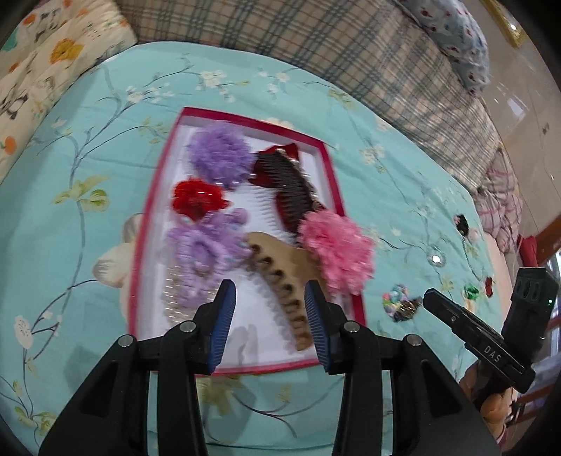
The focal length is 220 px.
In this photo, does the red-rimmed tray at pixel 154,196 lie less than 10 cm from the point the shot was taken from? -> No.
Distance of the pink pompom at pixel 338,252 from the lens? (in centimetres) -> 17.6
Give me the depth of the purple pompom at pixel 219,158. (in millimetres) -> 217
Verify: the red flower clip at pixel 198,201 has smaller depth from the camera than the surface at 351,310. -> Yes.
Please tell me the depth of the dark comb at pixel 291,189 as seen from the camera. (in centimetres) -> 23.5
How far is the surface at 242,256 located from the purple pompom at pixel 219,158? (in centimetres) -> 11.0
